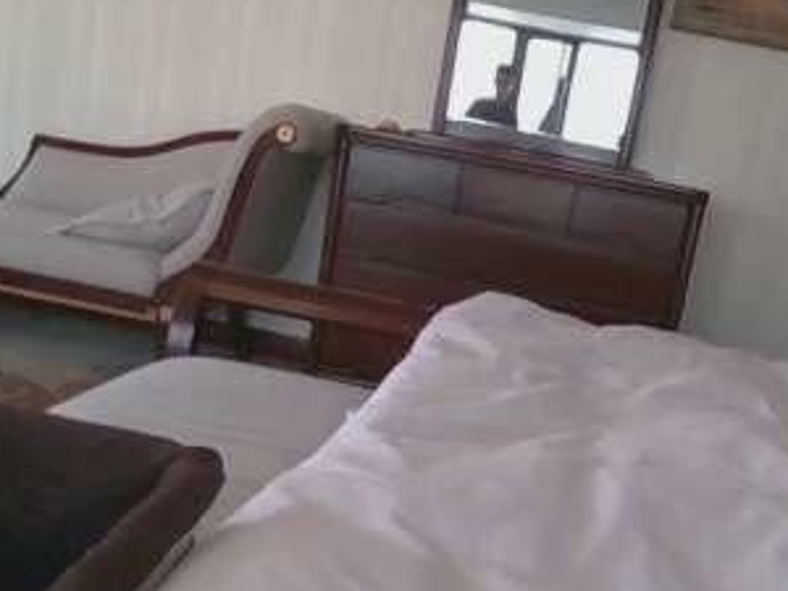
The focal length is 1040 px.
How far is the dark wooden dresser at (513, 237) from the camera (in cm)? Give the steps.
True size ≈ 112.5 cm
Edge pixels: (331, 204), (688, 269)
Size in the image = √((688 − 331)² + (269 − 204)²) = 363 px
Depth = focal length × true size ÷ size in the image = 1040 × 112.5 ÷ 363 = 322.3 cm
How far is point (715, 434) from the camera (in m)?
1.08
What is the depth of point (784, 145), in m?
3.57
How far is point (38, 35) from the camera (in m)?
3.64
